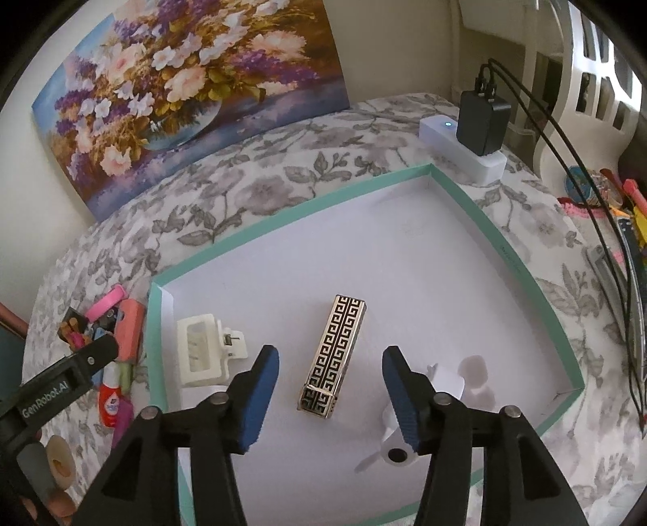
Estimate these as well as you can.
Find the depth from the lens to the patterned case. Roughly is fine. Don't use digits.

Six inches.

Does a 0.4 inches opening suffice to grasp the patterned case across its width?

No.

